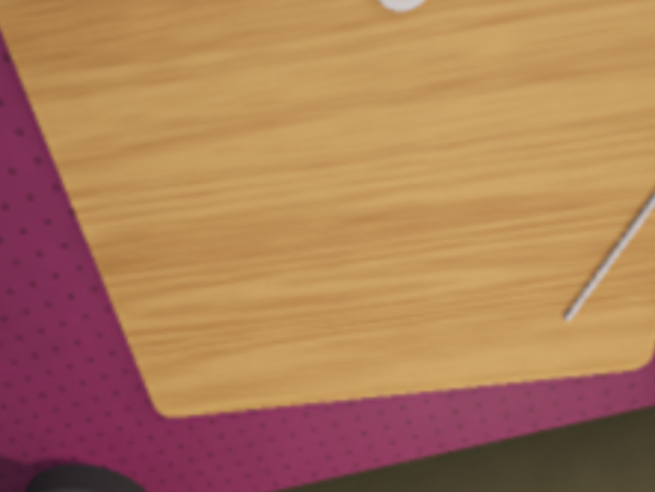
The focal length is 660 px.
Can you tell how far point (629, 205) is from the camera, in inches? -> About 12.5 in.
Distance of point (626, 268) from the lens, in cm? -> Somewhere near 33.5 cm.
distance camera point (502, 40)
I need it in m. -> Close to 0.274 m.
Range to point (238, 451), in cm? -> That's 40.1 cm.
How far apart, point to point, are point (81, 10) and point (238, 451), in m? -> I'd say 0.266 m.
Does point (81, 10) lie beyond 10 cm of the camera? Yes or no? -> Yes
